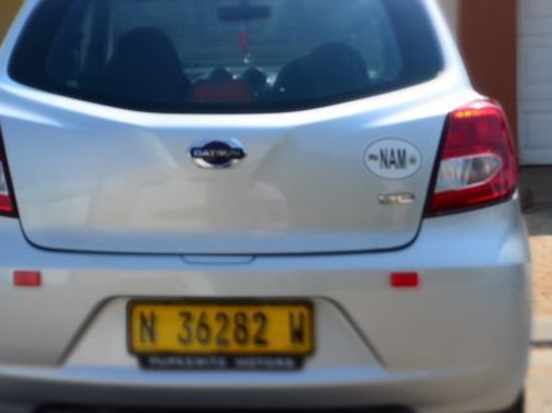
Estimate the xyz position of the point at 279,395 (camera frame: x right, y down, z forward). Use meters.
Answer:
(0.01, 0.49, 3.28)

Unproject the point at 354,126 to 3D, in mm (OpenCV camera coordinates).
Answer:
(210, -214, 3370)

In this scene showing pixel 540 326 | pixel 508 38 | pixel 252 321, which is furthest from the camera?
pixel 508 38

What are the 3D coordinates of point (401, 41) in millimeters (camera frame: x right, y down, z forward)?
(367, -486, 3687)

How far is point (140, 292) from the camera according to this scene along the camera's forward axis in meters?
3.26

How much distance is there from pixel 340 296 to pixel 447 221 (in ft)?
1.21

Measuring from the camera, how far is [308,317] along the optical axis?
129 inches

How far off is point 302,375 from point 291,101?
2.50 feet

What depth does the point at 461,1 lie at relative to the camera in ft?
37.1

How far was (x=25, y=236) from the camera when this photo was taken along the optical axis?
3341 millimetres

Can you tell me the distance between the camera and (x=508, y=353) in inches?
134

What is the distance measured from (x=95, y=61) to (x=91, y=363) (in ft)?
3.07

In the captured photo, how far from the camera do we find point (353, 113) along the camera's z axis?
3.41 meters

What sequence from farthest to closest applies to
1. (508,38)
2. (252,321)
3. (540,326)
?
(508,38)
(540,326)
(252,321)

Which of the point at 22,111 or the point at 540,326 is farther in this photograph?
the point at 540,326

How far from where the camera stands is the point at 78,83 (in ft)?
11.7

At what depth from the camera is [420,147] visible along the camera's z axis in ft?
11.1

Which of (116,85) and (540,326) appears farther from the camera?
(540,326)

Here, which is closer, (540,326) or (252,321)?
(252,321)

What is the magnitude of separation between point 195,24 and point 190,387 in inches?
52.9

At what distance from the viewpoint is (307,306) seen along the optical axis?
327cm

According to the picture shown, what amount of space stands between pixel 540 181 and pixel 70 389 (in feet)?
25.7

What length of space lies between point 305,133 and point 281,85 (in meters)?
0.29
